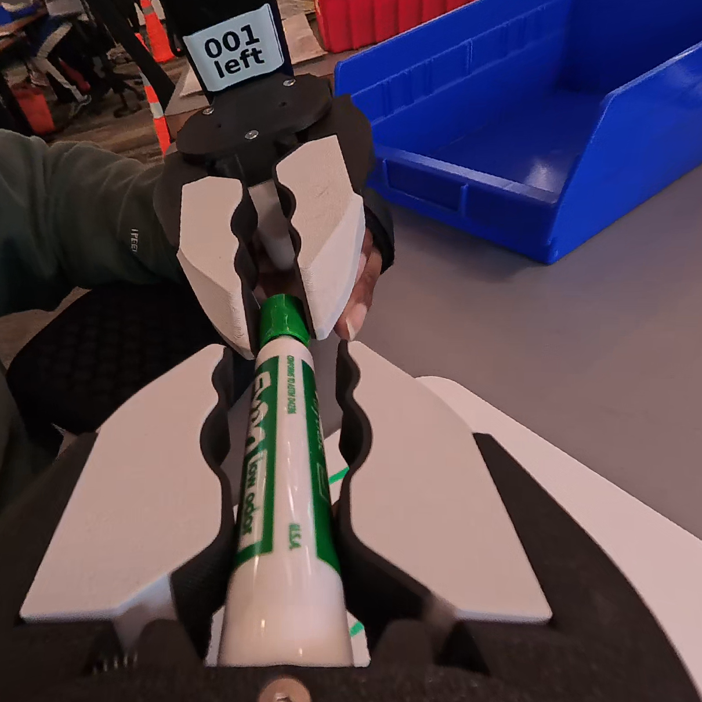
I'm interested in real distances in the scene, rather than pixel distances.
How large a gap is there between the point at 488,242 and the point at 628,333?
11.5 centimetres

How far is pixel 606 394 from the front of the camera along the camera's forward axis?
24.7 cm

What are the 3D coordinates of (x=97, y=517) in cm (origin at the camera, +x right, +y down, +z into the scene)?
(-4.1, 2.7, 6.8)

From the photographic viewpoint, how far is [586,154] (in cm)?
26.5

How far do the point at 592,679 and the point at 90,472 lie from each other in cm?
7.9

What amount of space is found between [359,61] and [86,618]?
0.423 meters

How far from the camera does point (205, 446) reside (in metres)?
0.087

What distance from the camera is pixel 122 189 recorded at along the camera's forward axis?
1.056 feet

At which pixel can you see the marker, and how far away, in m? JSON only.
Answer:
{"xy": [285, 504], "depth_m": 0.075}

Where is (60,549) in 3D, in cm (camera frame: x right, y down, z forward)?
(-4.4, 3.0, 6.3)

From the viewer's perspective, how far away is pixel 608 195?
1.037 ft

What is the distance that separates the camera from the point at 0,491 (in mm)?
229

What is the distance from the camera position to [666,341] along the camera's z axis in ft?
0.883

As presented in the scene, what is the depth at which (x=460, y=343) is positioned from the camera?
0.284m

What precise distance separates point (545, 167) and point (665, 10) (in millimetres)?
171
